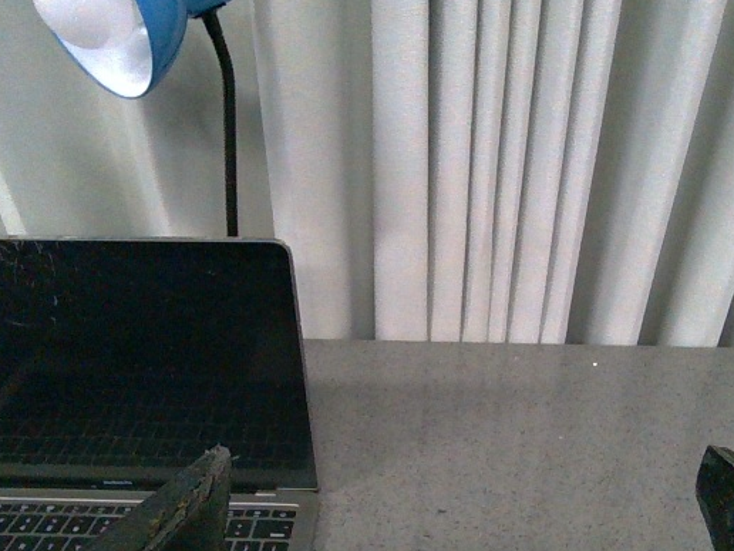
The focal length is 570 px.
Direction to move the gripper sideways, away from the keyboard at column 9, row 543: right.
To place the black rod at column 212, row 23 at the keyboard at column 9, row 543, the robot would have to move it horizontally to the left in the image.
Sliding the keyboard at column 9, row 543 over to the black rod at column 212, row 23 would move it in the image in this vertical direction: up.
